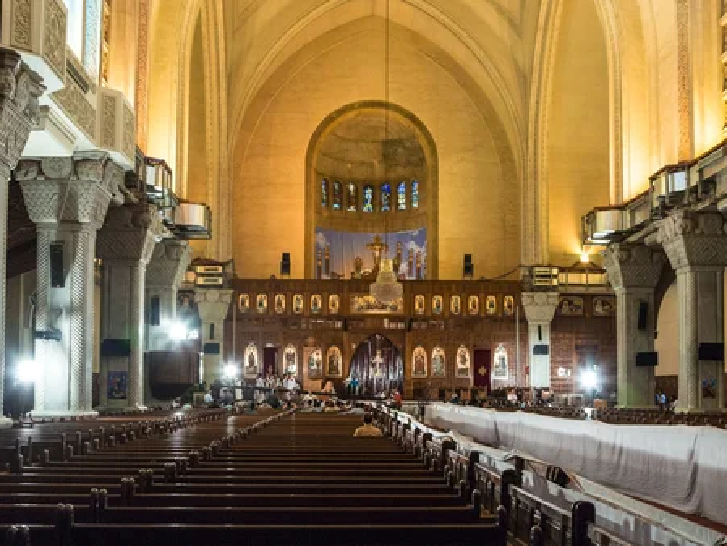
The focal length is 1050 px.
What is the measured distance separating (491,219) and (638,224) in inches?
700

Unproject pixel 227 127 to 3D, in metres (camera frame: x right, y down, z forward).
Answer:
(-5.41, -5.80, 41.95)

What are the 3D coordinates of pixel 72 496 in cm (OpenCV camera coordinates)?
(-174, 133, 632)

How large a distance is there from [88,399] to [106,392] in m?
3.58

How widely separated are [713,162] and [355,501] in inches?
738

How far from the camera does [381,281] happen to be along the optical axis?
1239 inches

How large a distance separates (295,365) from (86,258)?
21739mm

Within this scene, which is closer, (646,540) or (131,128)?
(646,540)

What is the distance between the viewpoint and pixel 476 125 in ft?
152

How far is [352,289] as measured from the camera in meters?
42.5

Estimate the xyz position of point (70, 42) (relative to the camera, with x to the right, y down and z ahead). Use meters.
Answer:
(-5.27, -4.13, 19.03)

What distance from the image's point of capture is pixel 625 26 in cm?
2961

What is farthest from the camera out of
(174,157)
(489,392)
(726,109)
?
(489,392)

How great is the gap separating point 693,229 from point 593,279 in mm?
16678

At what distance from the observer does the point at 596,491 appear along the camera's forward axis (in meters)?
7.85

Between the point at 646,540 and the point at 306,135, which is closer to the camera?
the point at 646,540

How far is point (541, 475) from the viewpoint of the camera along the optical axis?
7618 millimetres

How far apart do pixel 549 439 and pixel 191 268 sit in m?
25.4

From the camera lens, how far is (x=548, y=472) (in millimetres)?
7885

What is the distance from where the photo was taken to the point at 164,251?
3058 centimetres

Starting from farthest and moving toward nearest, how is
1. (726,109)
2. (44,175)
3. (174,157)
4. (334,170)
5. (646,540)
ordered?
(334,170) → (174,157) → (726,109) → (44,175) → (646,540)

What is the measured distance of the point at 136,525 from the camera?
4.93m

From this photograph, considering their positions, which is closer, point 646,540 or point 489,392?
point 646,540
